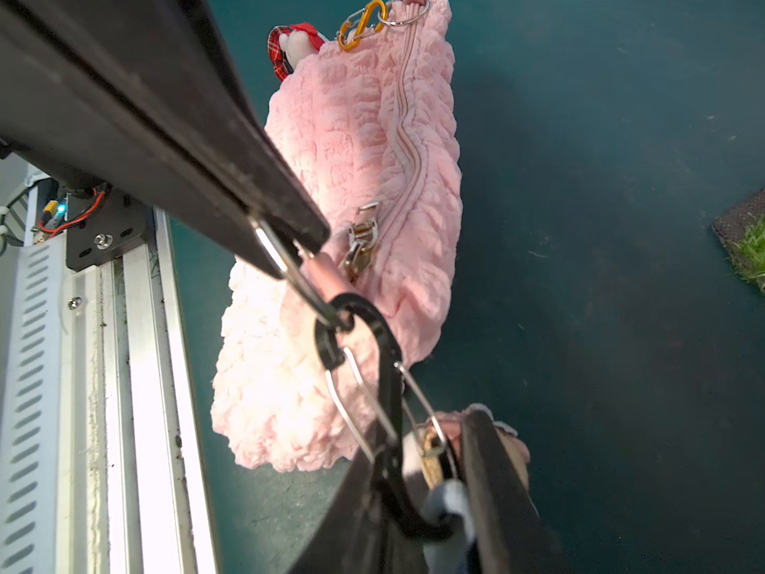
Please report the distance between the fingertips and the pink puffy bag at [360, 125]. 16.3 cm
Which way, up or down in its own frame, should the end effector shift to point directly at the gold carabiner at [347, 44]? up
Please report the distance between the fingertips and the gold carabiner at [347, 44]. 23.7 cm
